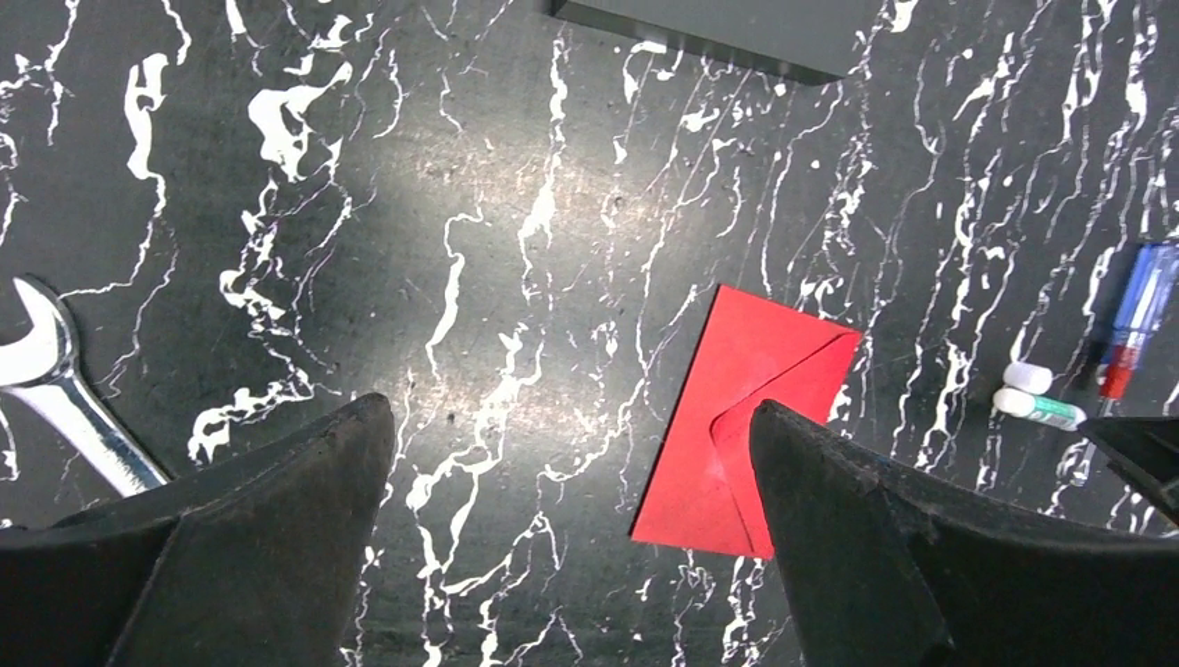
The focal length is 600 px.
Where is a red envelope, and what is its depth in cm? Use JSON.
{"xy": [775, 355], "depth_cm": 37.0}
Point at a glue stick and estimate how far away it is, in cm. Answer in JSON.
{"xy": [1025, 406], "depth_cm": 42.8}
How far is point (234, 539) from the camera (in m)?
0.082
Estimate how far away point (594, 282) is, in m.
0.329
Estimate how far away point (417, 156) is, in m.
0.288
